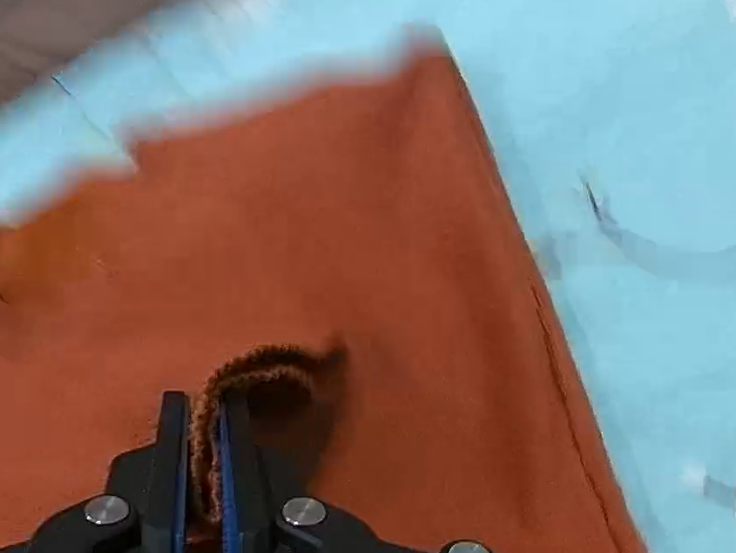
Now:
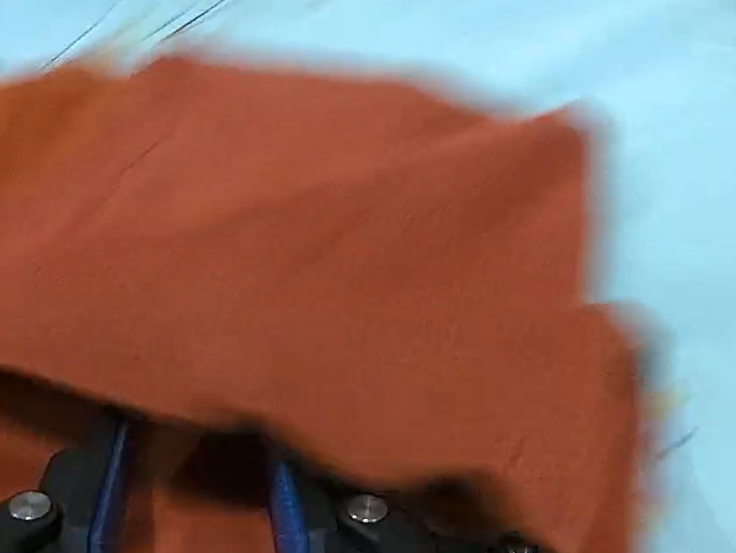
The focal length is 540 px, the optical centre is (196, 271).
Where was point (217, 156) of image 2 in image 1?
[207, 188]
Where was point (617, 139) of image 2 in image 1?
[479, 37]
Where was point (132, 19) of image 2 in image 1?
[95, 128]
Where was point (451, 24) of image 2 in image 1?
[329, 22]
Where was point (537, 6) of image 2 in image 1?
out of view
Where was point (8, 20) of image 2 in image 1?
out of view
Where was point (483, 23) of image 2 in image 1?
[351, 9]
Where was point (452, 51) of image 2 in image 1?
[337, 40]
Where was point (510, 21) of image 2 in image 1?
out of view
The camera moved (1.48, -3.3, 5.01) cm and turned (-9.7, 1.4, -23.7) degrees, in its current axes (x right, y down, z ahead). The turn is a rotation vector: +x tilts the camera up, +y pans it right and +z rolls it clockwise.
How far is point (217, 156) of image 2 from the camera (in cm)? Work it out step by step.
Match in image 1: (207, 188)
Lens distortion: small
Without the rotation = (207, 188) rotated by (9.7, -1.4, 23.7) degrees = (247, 103)
Shift in y = 103 - 156 = -53 px
Pixels from centre = 103 - 271 = -168 px
Depth = (focal length * move down - pixels from centre * move ahead) / shift = (540 * (-3.3) - (-168) * 5.01) / (-53) = (-1782 - (-841.68)) / (-53) = -940.32 / (-53) = 17.7 cm
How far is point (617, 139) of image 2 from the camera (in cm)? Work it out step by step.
Match in image 1: (479, 37)
Lens distortion: too large to triangulate
Depth ~ 14.3 cm
